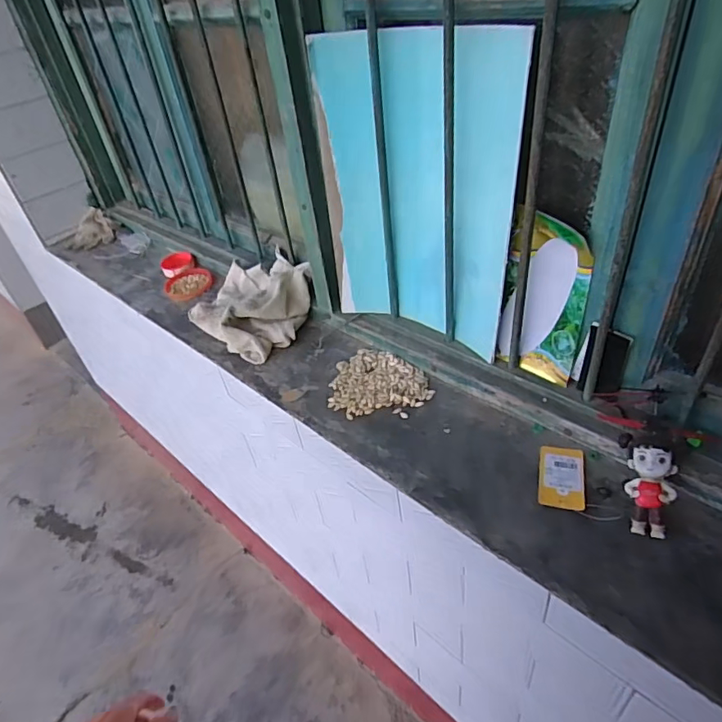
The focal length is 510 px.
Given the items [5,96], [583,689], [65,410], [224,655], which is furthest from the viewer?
[65,410]

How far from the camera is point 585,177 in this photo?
20.40 inches

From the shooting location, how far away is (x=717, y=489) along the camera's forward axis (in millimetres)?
507

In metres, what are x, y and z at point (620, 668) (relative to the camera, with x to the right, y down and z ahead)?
(0.244, 0.290, 0.478)

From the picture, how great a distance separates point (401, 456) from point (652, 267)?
341 millimetres

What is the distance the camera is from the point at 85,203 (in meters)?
1.281

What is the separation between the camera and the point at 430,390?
697 millimetres

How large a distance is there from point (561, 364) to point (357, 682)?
99.4 centimetres

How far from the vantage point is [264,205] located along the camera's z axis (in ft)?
3.168

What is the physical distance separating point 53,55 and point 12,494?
1.394 m

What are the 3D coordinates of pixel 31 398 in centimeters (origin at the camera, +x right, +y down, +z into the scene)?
(-137.7, 15.6, 211.6)

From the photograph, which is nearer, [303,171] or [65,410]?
[303,171]

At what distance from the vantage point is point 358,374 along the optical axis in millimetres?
744

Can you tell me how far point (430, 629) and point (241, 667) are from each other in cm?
70.8

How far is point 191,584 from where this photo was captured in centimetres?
144.7

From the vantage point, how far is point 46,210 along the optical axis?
122.9cm

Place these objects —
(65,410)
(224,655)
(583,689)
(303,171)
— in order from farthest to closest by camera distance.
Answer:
(65,410)
(224,655)
(303,171)
(583,689)

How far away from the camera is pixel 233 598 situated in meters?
1.394

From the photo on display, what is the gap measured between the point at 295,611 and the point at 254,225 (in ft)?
3.206

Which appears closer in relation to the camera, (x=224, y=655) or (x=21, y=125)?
(x=21, y=125)

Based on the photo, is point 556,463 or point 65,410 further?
point 65,410

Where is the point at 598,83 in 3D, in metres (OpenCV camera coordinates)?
(0.221, -0.258, 0.471)

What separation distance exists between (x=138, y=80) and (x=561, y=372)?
0.945m
